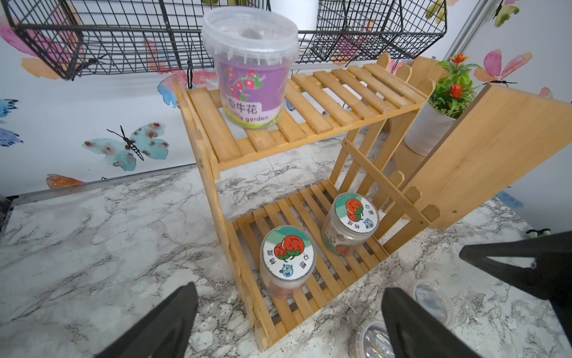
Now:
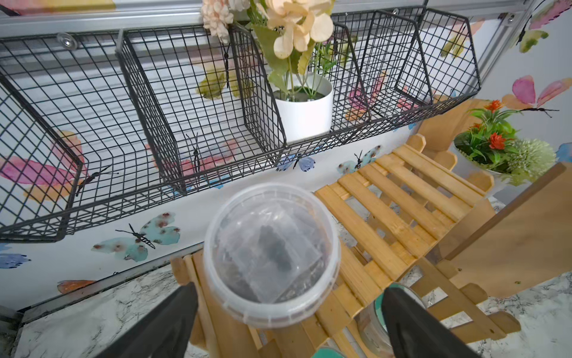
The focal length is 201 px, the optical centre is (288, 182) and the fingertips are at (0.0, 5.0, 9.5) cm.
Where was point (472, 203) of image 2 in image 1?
[415, 101]
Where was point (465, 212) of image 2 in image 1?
[408, 104]
